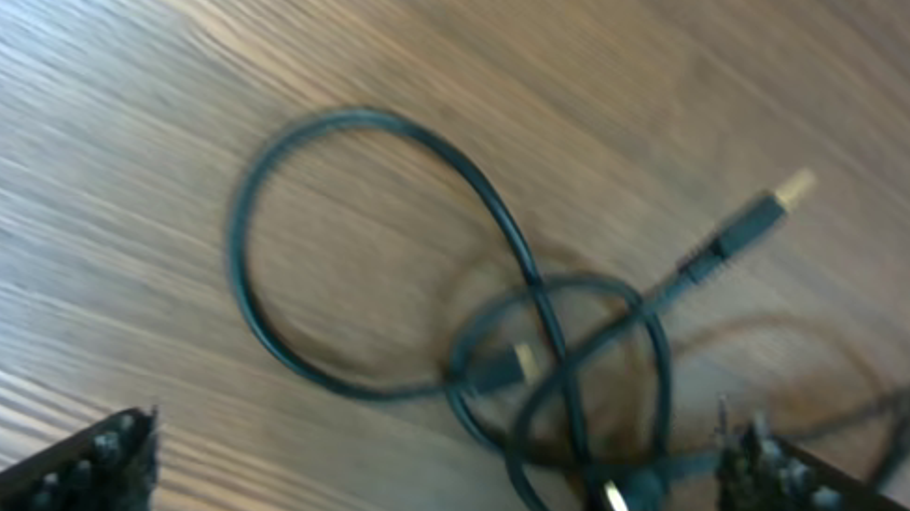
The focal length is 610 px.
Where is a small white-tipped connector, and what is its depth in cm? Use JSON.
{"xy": [795, 187], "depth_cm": 26.4}
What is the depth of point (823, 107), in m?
0.260
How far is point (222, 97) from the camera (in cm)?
19.4
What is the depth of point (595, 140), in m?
0.234
